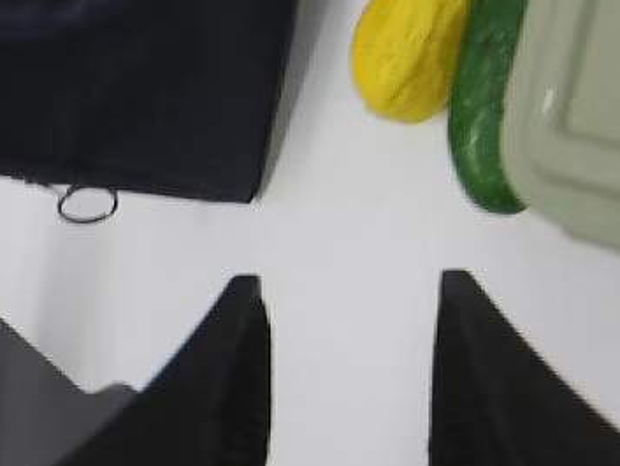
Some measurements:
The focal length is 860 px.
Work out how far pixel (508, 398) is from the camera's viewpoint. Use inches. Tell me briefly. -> Pixel (508, 398) is at a depth of 3.4 inches.
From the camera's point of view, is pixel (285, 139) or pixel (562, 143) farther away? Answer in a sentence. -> From the camera's viewpoint, the farther of pixel (562, 143) and pixel (285, 139) is pixel (285, 139).
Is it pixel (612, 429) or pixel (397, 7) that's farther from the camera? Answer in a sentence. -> Of pixel (612, 429) and pixel (397, 7), the one farther from the camera is pixel (397, 7).
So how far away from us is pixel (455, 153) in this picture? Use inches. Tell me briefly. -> Pixel (455, 153) has a depth from the camera of 11.9 inches.
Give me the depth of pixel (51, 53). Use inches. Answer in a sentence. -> The distance between the camera and pixel (51, 53) comes out to 14.0 inches.
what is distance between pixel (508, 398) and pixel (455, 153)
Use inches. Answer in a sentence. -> Pixel (455, 153) lies at a distance from pixel (508, 398) of about 8.7 inches.
